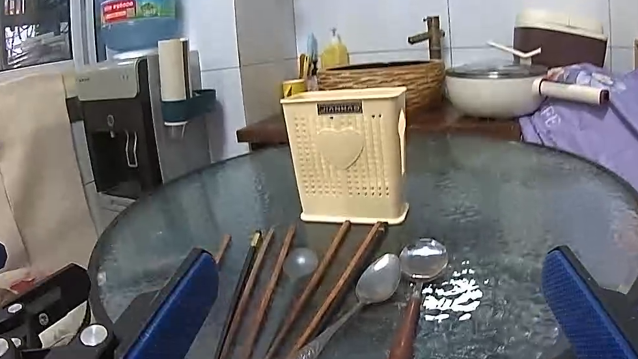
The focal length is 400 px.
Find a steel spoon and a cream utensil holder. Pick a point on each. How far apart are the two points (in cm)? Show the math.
Steel spoon: at (372, 287), depth ≈ 33.0 cm
Cream utensil holder: at (351, 159), depth ≈ 46.5 cm
Difference in the image plane ≈ 10.5 cm
Depth difference = 46.5 − 33.0 = 13.5 cm
Distance = √(difference in the image plane² + depth difference²) = √(10.5² + 13.5²) = 17.1 cm
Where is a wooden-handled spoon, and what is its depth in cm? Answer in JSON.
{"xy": [411, 313], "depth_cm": 29.1}
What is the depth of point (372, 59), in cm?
146.7
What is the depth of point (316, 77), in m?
1.391
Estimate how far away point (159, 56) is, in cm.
96.8
